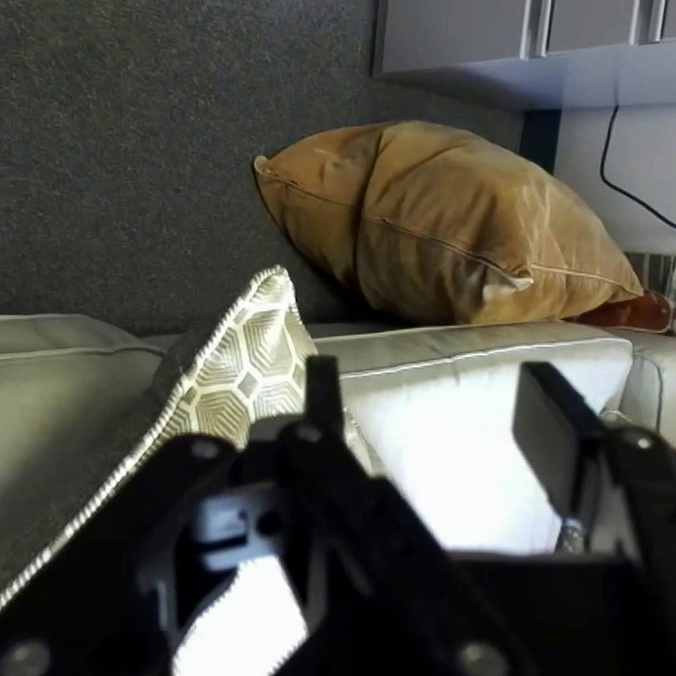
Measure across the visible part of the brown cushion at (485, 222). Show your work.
Physical size ≈ 53.8 cm
Edge pixels: (279, 222), (600, 222)
Size in the image = 600 - 279 = 321 px
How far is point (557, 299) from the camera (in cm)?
107.3
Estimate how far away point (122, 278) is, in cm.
103.9
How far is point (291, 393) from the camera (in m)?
0.439
